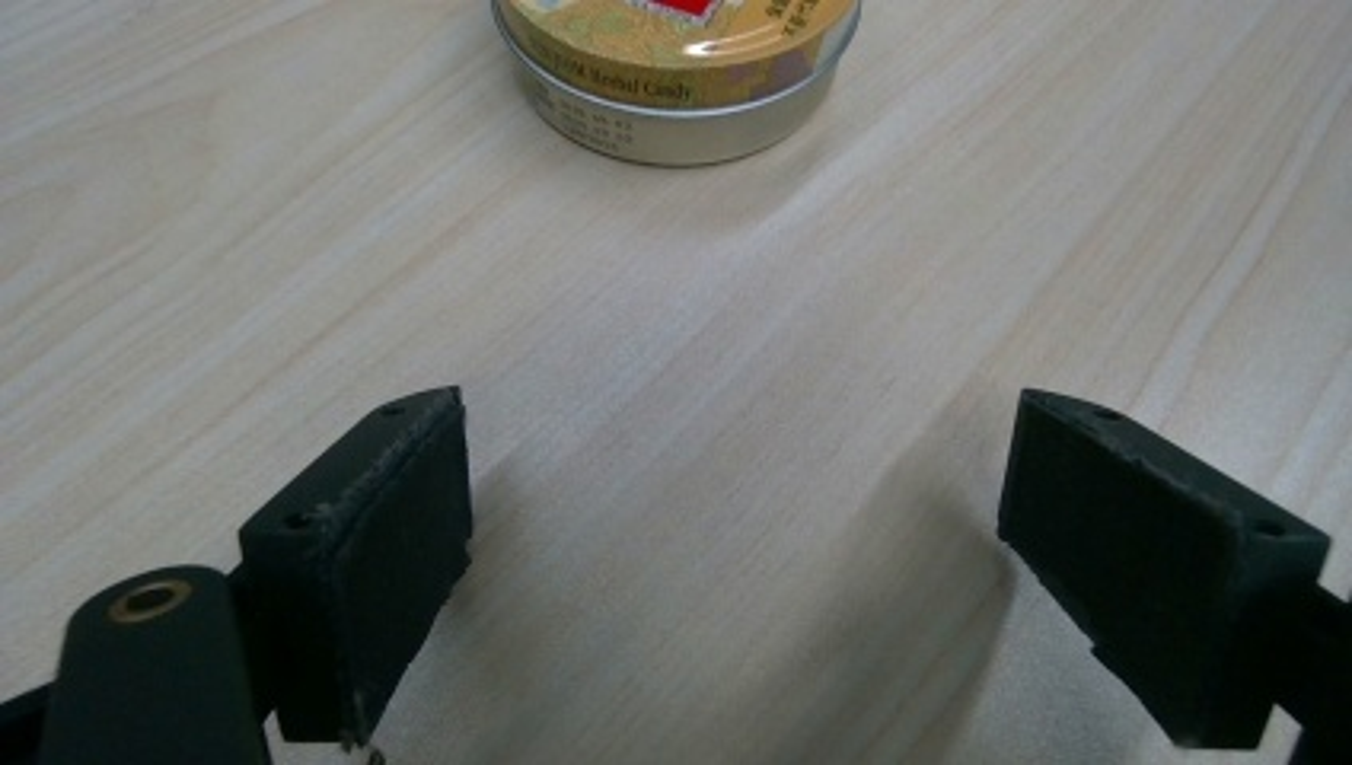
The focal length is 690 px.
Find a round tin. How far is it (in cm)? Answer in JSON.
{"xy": [668, 81], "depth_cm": 11.4}
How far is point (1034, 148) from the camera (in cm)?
13.8
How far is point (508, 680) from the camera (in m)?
0.097
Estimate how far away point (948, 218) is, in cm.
13.0
